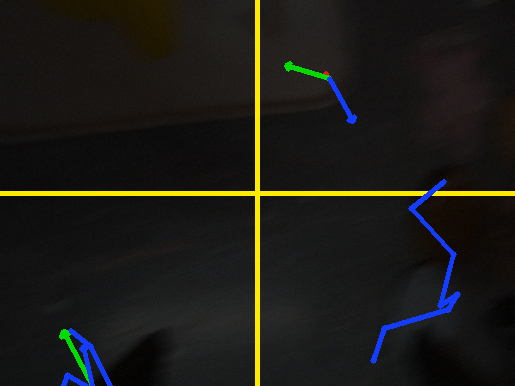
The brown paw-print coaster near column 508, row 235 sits 36.4 cm from the camera.
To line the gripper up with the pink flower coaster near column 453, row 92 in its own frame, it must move 6.1 cm up.
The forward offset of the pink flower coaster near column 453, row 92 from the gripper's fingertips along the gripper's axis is 26.4 cm.
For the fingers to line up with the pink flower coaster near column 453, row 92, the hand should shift 20.4 cm to the right.
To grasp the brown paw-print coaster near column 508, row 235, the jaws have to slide right.
